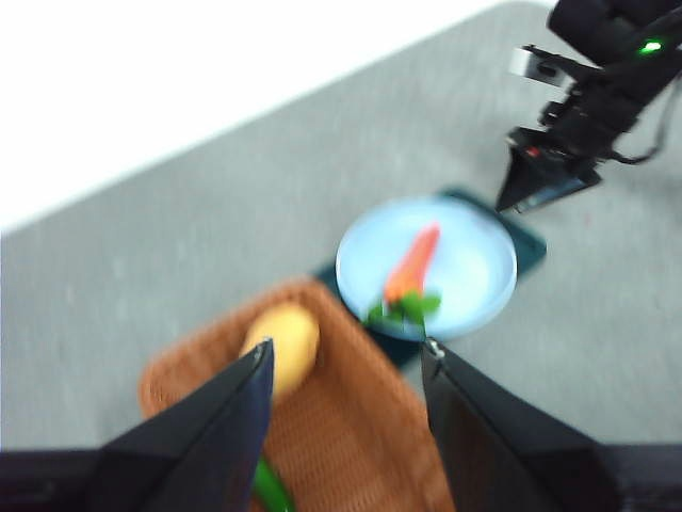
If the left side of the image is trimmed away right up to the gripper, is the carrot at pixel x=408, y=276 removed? no
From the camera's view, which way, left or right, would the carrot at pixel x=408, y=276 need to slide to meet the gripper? left
